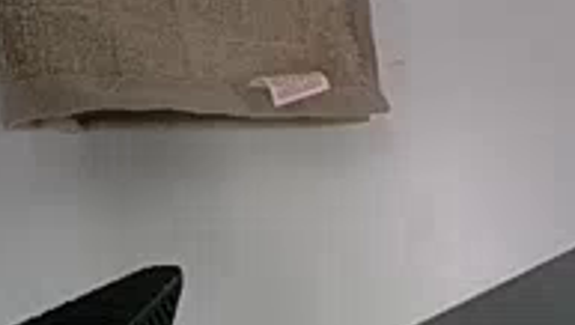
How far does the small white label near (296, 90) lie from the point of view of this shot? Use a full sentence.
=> Relative to the camera, the small white label near (296, 90) sits at a depth of 29.0 centimeters.
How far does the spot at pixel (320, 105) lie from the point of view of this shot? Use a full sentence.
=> Relative to the camera, the spot at pixel (320, 105) sits at a depth of 30.6 centimeters.
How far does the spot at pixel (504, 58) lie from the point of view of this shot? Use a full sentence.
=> Relative to the camera, the spot at pixel (504, 58) sits at a depth of 38.1 centimeters.
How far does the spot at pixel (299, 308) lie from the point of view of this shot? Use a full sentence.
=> Relative to the camera, the spot at pixel (299, 308) sits at a depth of 31.0 centimeters.
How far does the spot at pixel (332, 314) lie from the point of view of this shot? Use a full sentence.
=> Relative to the camera, the spot at pixel (332, 314) sits at a depth of 31.7 centimeters.
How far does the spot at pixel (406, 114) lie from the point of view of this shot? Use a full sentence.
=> Relative to the camera, the spot at pixel (406, 114) sits at a depth of 34.6 centimeters.
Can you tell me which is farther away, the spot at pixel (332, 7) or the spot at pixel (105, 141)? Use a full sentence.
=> Between the spot at pixel (105, 141) and the spot at pixel (332, 7), the one that lies farther from the camera is the spot at pixel (332, 7).
